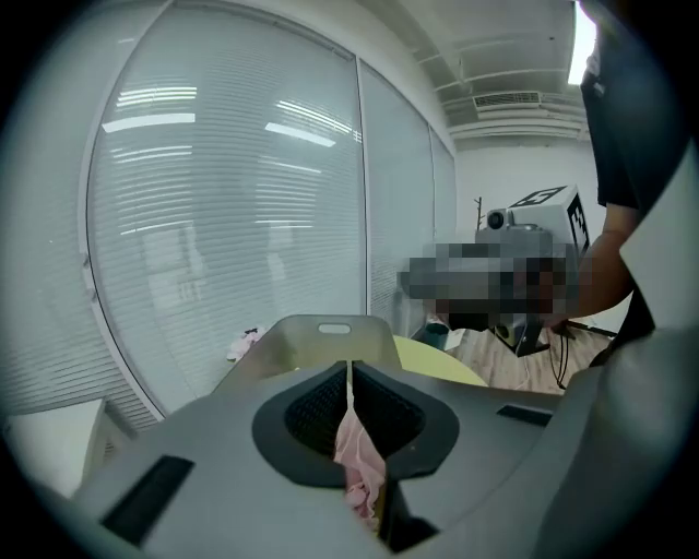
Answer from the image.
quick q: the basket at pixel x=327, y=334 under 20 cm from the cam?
no
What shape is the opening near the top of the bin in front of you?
It is a rounded, elongated slot.
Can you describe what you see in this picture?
My gripper holds a pink cloth in front of a bin on a table, while a person to the right holds another device with a black-and-white marker, in a room with a glass partition.
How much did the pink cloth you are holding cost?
I can't tell from the photo.
